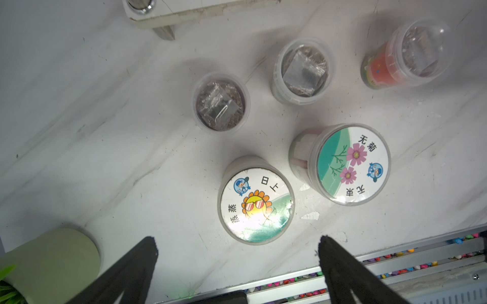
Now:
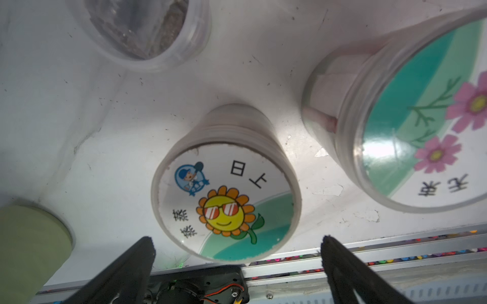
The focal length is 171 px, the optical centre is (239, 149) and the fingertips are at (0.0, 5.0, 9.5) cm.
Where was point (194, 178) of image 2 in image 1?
[243, 185]
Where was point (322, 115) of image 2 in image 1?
[300, 161]
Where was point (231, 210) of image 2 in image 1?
[260, 204]
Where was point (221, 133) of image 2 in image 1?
[257, 163]
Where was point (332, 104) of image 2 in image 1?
[304, 155]
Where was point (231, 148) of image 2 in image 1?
[262, 170]
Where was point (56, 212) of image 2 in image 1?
[96, 237]
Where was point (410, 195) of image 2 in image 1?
[343, 196]
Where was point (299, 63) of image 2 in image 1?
[286, 135]
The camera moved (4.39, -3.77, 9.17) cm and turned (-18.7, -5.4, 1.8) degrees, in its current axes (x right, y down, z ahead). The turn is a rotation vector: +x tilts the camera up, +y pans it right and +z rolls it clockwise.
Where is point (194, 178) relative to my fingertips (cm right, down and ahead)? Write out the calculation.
In image 1: (243, 185)
Lens distortion: small
With the camera's turn undone = (243, 185) rotated by (18.7, 5.4, -1.8) degrees = (259, 128)
Shift in x = 259 - 194 = 65 px
Pixels from centre = 259 - 239 = 20 px
Depth = (focal length * move right - pixels from centre * move ahead) / shift = (171 * 4.39 - 20 * 9.17) / 65 = (750.69 - 183.4) / 65 = 567.29 / 65 = 8.7 cm
Right of the camera = (x - centre x) * depth / focal length = (194 - 239) * 8.7 / 171 = -2.3 cm
Down from the camera = (y - centre y) * depth / focal length = (178 - 149) * 8.7 / 171 = 1.5 cm
Offset = (right, down, depth) - fingertips = (-2.3, 1.5, 8.7) - (0.0, 5.0, 9.5) = (-2.3, -3.5, -0.8) cm
Between the fingers? no
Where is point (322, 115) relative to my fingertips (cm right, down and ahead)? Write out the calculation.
In image 1: (300, 161)
Lens distortion: small, but non-square pixels can throw off triangulation
Depth by eye ≈ 10.8 cm
Right of the camera ≈ 5.2 cm
Down from the camera ≈ -2.0 cm
Offset = (right, down, depth) - fingertips = (5.2, -2.0, 10.8) - (0.0, 5.0, 9.5) = (5.2, -7.0, 1.3) cm
Between the fingers? no
